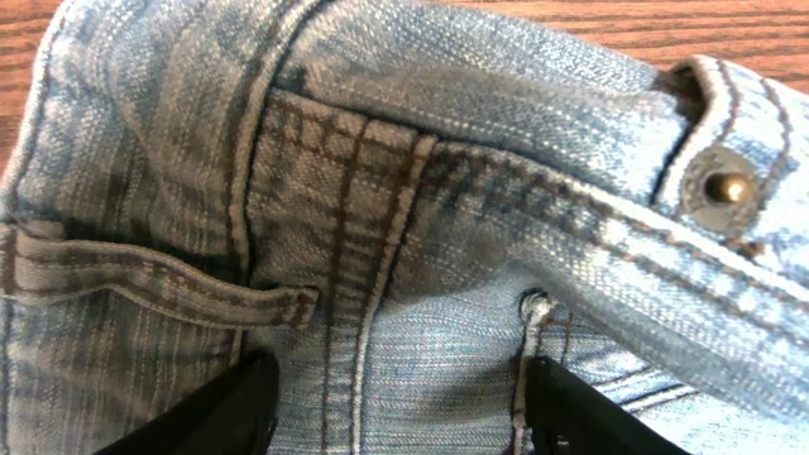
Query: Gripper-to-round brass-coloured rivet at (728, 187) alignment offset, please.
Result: It needs 0.057 meters to the right and 0.047 meters up.
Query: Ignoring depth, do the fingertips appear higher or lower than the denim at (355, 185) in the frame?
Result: The fingertips are lower in the frame.
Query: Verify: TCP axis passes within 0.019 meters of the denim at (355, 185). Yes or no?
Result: No
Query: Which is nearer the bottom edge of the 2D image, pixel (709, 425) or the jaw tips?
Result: Pixel (709, 425) is closer to the bottom edge than the jaw tips.
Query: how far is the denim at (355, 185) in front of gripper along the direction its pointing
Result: Approx. 0.006 meters.
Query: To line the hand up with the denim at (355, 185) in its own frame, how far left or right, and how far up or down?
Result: The sideways and vertical offset from the gripper's axis to the denim at (355, 185) is 0.009 meters to the left and 0.044 meters up.
